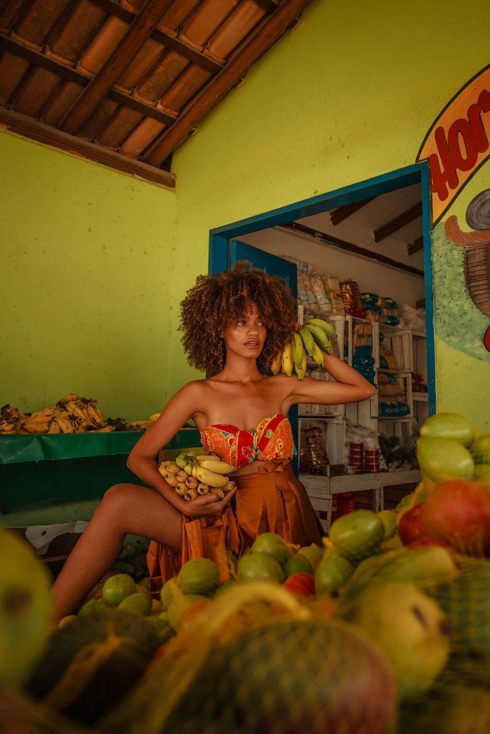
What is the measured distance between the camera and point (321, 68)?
335 centimetres

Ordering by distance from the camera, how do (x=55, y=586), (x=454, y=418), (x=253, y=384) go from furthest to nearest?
(x=253, y=384) → (x=55, y=586) → (x=454, y=418)

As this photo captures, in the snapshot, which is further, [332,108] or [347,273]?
[347,273]

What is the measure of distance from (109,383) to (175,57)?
250cm

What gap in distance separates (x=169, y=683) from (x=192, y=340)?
7.71ft

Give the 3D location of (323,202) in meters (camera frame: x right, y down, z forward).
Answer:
(0.53, -1.11, 3.29)

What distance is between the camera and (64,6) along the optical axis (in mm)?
3094

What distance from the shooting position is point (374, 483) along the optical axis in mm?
4984

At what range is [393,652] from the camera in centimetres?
45

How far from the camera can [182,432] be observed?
10.5ft

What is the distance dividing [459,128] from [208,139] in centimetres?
223

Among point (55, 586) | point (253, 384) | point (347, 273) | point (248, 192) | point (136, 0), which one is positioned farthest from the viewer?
point (347, 273)

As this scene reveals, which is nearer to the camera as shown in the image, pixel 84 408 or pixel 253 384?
pixel 253 384

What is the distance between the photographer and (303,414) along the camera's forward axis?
4992 mm

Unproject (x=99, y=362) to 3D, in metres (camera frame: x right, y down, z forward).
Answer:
(-1.16, -0.03, 3.88)

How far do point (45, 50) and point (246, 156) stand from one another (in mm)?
1541

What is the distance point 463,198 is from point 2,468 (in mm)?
3259

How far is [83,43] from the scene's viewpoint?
3.31 metres

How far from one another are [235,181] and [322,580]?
3696mm

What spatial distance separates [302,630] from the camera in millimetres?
422

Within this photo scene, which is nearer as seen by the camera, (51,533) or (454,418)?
(454,418)

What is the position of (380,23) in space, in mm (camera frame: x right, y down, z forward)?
(840, -2134, 3014)

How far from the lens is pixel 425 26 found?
110 inches
